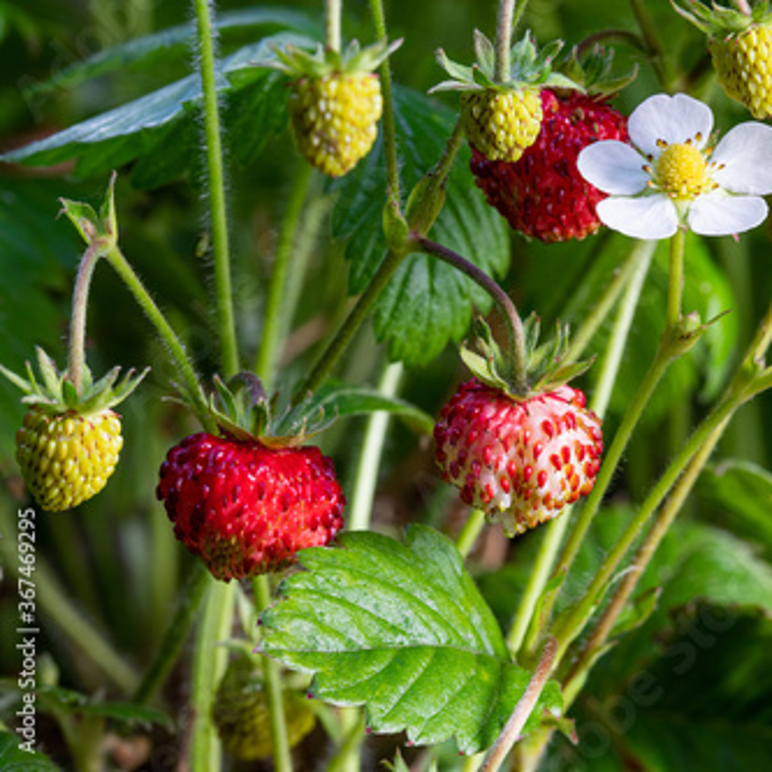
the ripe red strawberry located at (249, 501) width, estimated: 1.4 cm
